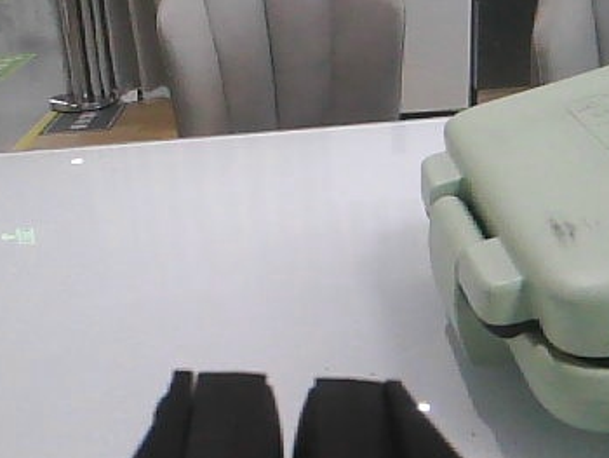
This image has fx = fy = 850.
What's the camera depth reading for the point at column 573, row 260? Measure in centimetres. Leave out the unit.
36.3
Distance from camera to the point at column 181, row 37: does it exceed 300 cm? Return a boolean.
false
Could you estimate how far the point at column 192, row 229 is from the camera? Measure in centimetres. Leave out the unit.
67.4
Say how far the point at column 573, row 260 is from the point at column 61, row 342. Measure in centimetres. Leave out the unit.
31.3
